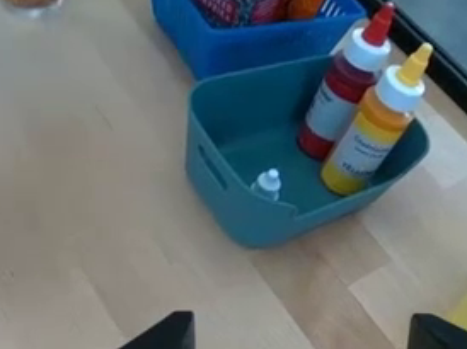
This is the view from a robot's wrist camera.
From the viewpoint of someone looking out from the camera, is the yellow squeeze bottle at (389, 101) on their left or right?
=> right
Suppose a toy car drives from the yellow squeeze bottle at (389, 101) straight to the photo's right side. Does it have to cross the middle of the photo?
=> no
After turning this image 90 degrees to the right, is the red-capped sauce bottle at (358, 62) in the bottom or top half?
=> bottom
